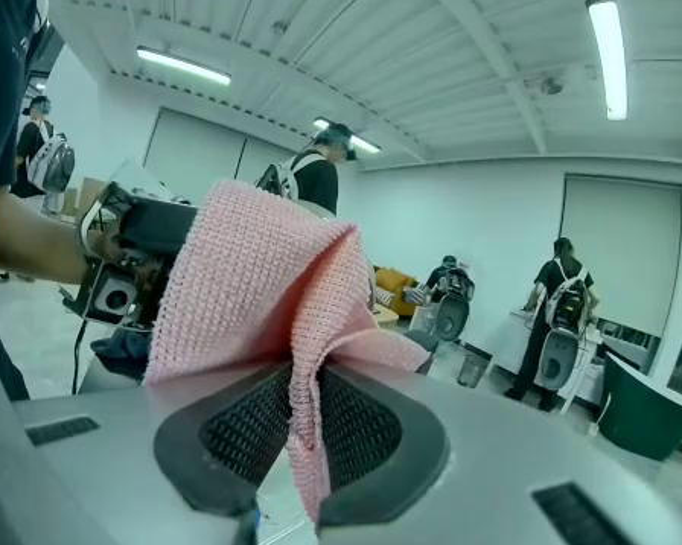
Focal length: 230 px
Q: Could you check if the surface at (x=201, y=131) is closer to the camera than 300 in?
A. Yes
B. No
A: A.
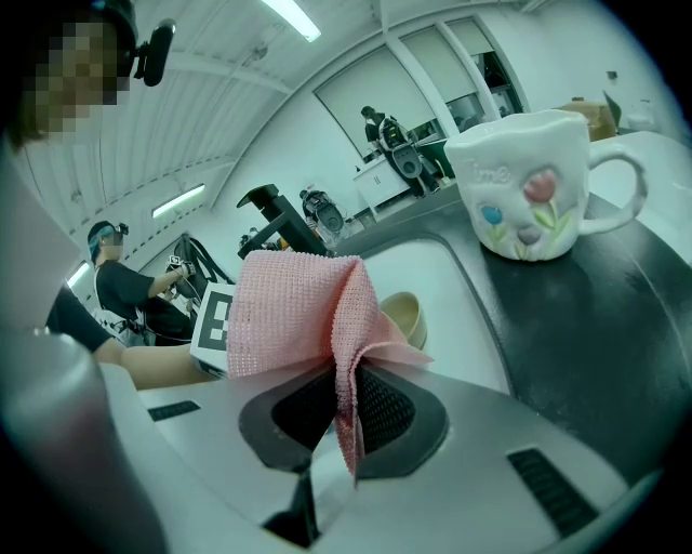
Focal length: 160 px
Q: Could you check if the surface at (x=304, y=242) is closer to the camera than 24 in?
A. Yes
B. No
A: A.
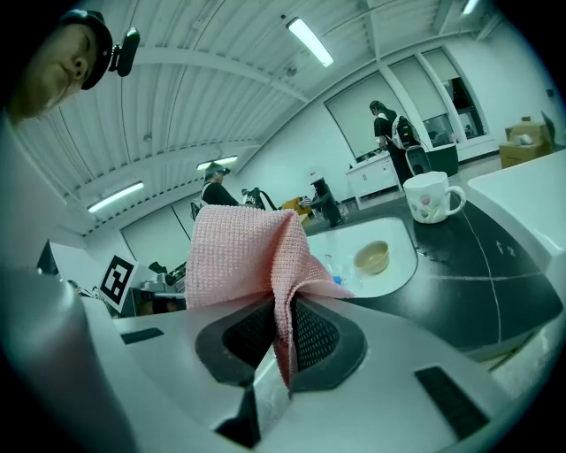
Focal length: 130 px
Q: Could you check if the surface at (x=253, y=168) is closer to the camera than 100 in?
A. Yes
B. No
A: B.
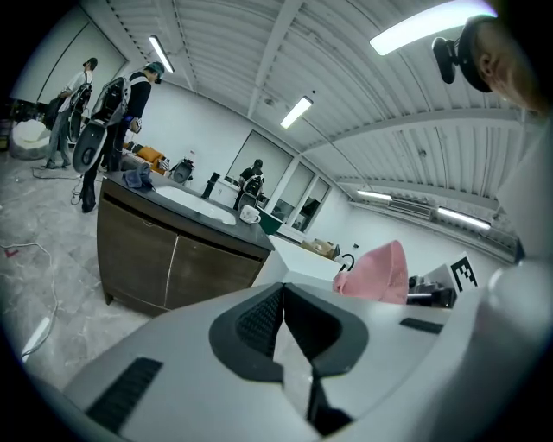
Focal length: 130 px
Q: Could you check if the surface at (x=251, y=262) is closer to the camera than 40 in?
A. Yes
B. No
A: A.
